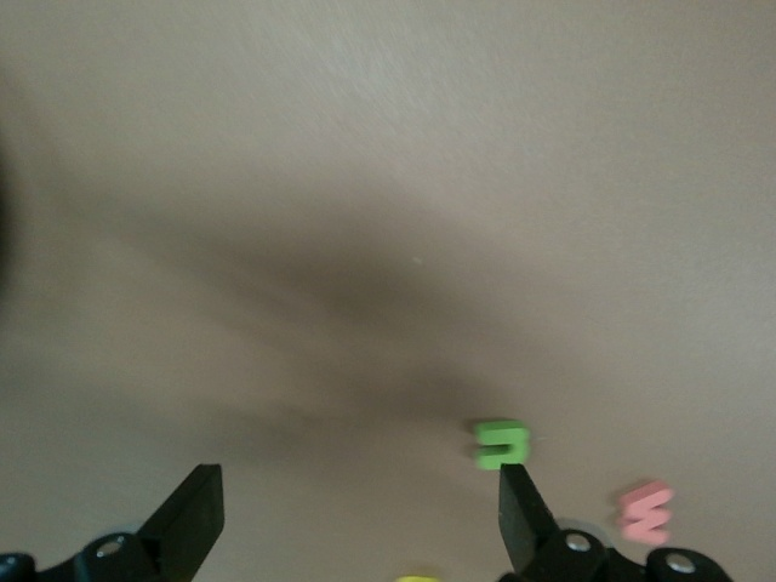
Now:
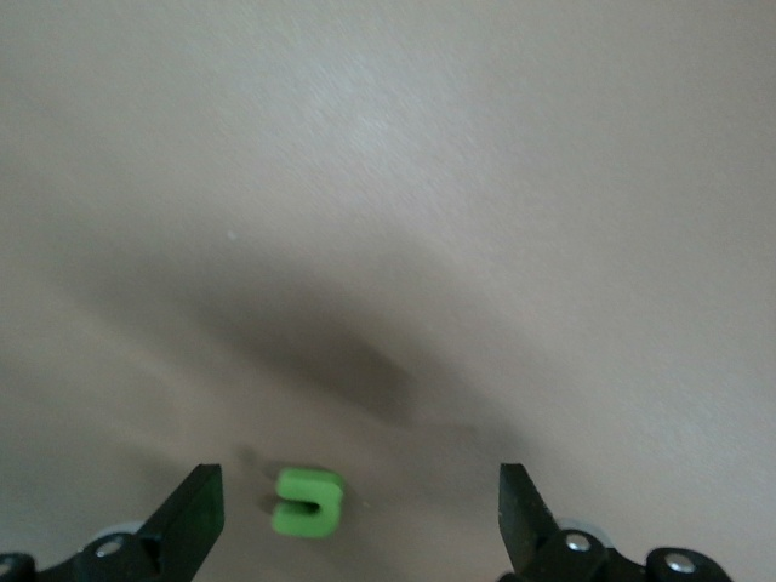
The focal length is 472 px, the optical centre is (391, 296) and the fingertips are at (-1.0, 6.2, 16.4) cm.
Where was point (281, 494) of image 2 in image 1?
[483, 442]
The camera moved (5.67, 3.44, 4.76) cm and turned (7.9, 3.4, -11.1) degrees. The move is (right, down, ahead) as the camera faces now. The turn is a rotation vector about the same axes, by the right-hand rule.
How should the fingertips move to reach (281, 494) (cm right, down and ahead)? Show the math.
Match in image 1: (483, 442)
Lens distortion: small
With the camera's turn undone = (483, 442) rotated by (-7.9, -3.4, 11.1) degrees = (421, 528)
Disparity in x = 421 - 281 = 140 px
Pixels from centre = 421 - 391 = 30 px
Depth = (focal length · move right - pixels from centre · move ahead) / disparity = (472 · 5.67 - 30 · 4.76) / 140 = (2676.24 - 142.8) / 140 = 2533.44 / 140 = 18.1 cm
Right of the camera = (x - centre x) · depth / focal length = (281 - 391) · 18.1 / 472 = -4.2 cm
Down from the camera = (y - centre y) · depth / focal length = (494 - 296) · 18.1 / 472 = 7.6 cm
From the fingertips = (right, down, depth) - fingertips = (-4.2, 7.6, 18.1) - (-1.0, 6.2, 16.4) = (-3.2, 1.4, 1.7) cm
Between the fingers? no
